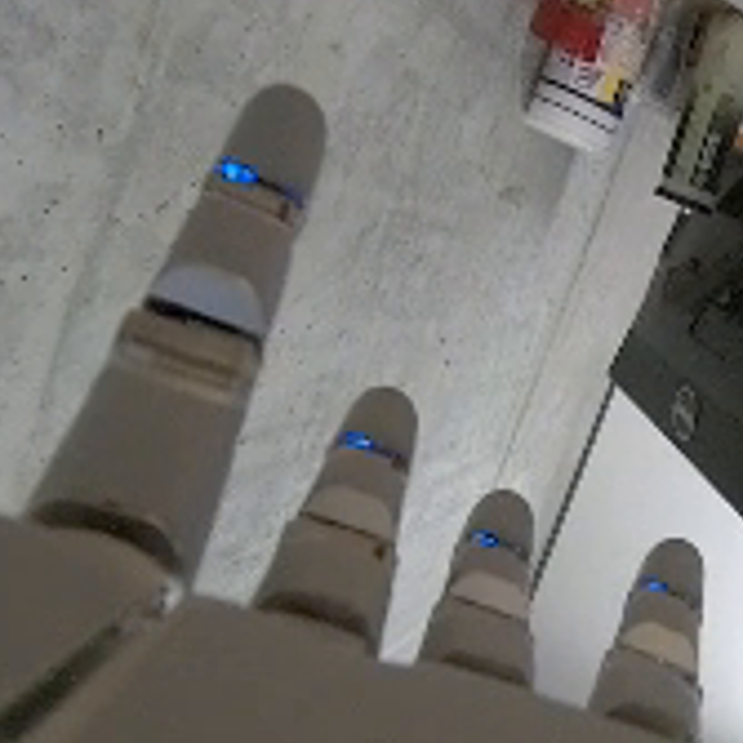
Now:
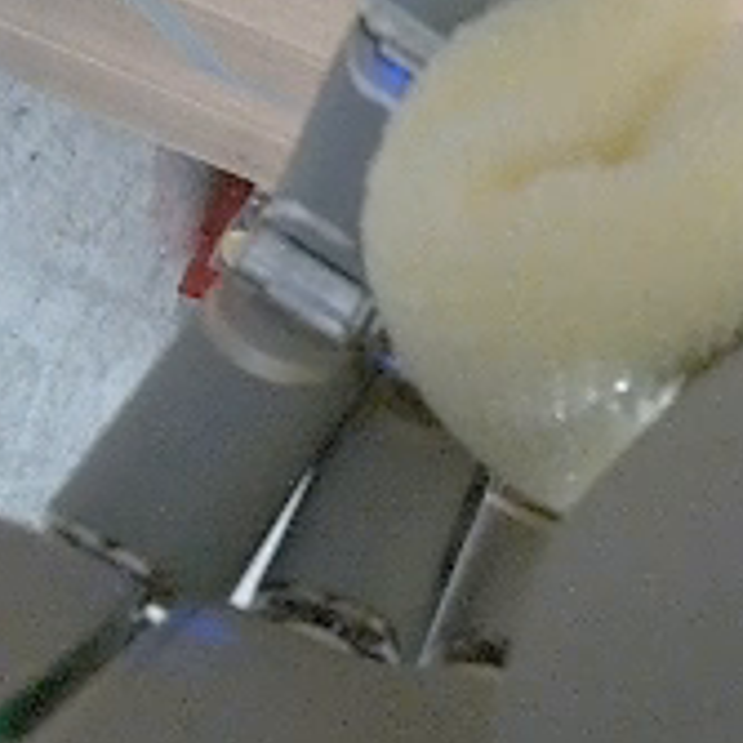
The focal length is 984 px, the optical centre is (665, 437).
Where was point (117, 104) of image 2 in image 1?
out of view
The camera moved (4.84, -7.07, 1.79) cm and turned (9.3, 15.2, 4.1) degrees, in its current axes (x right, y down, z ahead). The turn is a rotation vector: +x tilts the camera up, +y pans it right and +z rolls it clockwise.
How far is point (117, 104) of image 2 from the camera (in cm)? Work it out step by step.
In image 1: out of view, so can't triangulate
Estimated depth ≈ 60.9 cm
